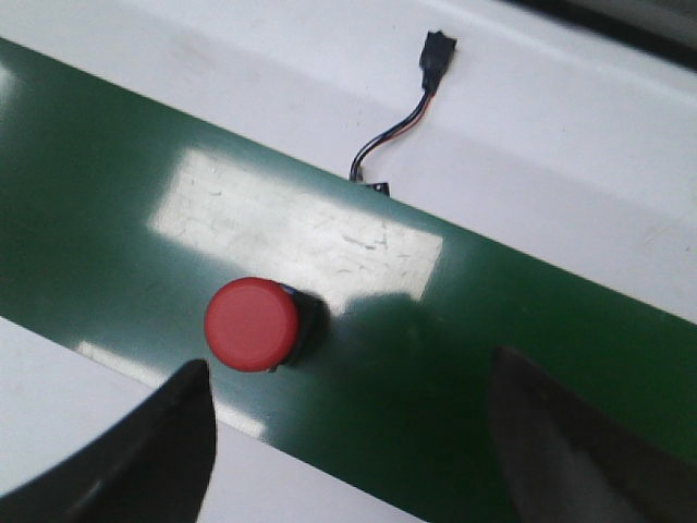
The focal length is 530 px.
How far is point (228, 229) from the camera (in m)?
0.29
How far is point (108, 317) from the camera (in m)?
0.29
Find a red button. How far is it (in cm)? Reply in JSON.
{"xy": [251, 324], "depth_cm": 17.9}
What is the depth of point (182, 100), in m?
0.38
